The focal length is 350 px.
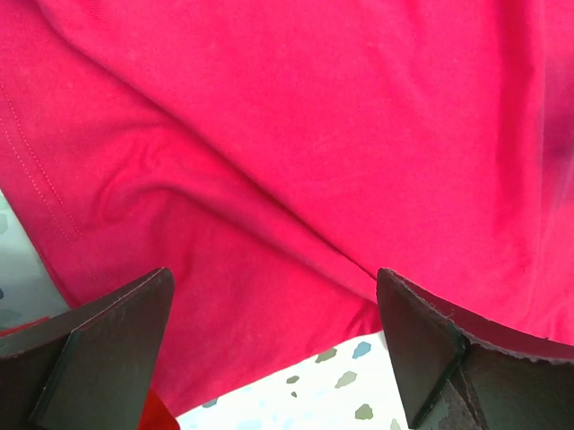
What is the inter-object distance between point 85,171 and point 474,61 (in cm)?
30.4

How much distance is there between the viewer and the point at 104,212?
0.201 meters

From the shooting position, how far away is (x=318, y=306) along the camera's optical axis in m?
0.260

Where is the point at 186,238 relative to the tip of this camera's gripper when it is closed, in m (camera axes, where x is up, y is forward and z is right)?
(0.011, 0.072, -0.059)

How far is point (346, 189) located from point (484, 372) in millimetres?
196

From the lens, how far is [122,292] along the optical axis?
11.0cm

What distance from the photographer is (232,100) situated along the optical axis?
0.220m

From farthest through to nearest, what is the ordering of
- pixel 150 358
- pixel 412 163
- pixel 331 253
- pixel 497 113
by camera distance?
pixel 497 113
pixel 412 163
pixel 331 253
pixel 150 358

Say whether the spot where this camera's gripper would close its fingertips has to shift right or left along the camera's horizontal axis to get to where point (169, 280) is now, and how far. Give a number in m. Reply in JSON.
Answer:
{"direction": "left", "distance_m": 0.042}

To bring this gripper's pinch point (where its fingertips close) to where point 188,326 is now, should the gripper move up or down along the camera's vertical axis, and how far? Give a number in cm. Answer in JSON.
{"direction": "down", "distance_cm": 4.6}

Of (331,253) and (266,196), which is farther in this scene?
(331,253)

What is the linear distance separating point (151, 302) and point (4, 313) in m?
0.127

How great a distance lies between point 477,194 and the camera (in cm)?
30.6

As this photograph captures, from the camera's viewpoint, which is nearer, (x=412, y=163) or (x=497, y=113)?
(x=412, y=163)

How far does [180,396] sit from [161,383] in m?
0.016

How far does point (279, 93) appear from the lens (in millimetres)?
231

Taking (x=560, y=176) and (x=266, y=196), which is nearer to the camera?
(x=266, y=196)

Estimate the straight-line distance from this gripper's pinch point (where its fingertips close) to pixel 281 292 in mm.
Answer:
104

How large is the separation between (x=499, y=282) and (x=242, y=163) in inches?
10.51

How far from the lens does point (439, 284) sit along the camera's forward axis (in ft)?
0.980

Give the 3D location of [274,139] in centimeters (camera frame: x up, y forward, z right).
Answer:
(5.2, 23.2, -1.2)

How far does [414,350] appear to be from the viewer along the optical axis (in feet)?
0.340

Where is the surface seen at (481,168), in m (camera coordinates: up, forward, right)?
(0.043, 0.304, 0.165)

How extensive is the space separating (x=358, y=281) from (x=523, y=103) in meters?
0.217

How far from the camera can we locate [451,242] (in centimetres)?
30.0

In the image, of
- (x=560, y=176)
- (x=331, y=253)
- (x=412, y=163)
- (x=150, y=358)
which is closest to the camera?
(x=150, y=358)

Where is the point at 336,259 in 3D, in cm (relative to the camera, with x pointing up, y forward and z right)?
(-3.0, 25.6, 3.2)
